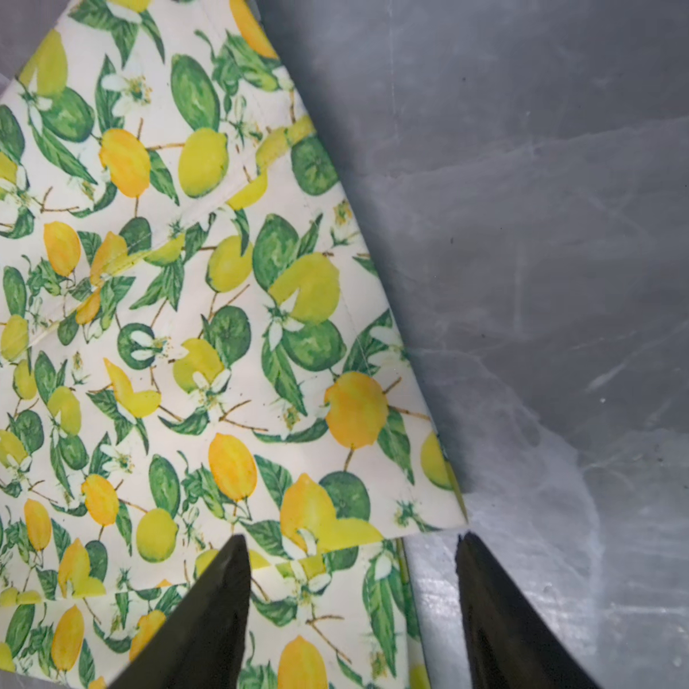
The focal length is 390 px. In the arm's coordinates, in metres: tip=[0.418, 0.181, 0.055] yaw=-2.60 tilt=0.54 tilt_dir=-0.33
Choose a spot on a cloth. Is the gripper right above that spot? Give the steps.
Cloth: at (115, 379)
Spot straight below the gripper: (393, 497)
Gap right in the picture ≈ -0.128 m
Gap up in the picture ≈ 0.027 m
Picture right, in the arm's axes = (cos(yaw), sin(yaw)) = (cos(-2.60), sin(-2.60)) = (-0.857, -0.516)
Picture up, in the arm's axes = (-sin(yaw), cos(yaw)) = (0.516, -0.857)
Move = gap right × picture right + gap up × picture up = -0.128 × (-0.857, -0.516) + 0.027 × (0.516, -0.857) = (0.124, 0.043) m
New position = tip + move = (0.418, 0.181) + (0.124, 0.043) = (0.542, 0.224) m
Length of the move = √(0.124² + 0.043²) = 0.131 m
Lined up (within 0.02 m)? 0.131 ≥ 0.02, so no
